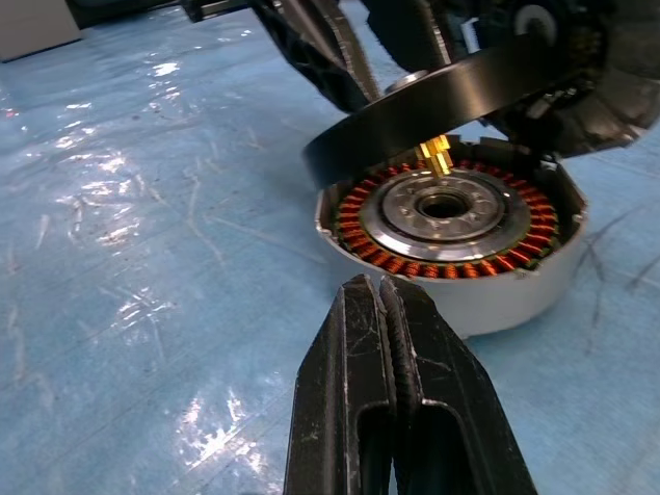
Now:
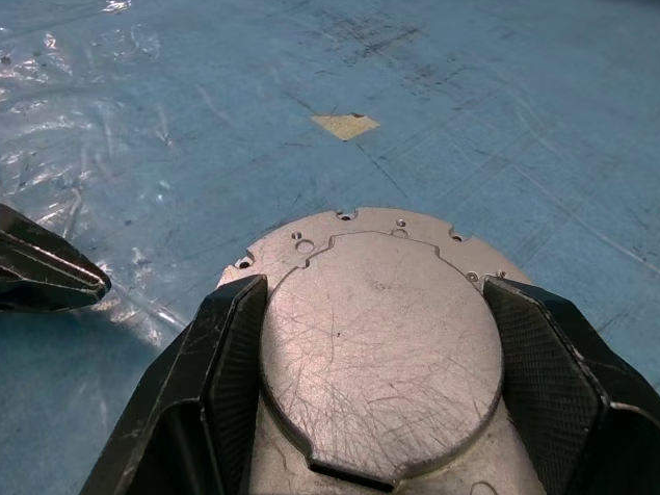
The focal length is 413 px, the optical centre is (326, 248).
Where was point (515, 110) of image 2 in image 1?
hidden
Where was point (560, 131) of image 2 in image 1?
hidden
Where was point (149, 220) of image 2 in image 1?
[249, 191]
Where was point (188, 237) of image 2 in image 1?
[279, 197]
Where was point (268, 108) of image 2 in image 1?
[329, 122]
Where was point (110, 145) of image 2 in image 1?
[215, 154]
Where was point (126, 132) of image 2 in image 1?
[225, 146]
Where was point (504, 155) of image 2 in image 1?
hidden
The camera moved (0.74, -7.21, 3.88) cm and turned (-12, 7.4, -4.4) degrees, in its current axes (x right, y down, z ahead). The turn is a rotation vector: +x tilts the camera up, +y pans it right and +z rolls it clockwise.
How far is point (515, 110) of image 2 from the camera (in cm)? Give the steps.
In image 1: hidden, so can't triangulate
Depth ≈ 23.2 cm
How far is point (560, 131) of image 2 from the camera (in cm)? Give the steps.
In image 1: hidden, so can't triangulate
Depth ≈ 22.1 cm
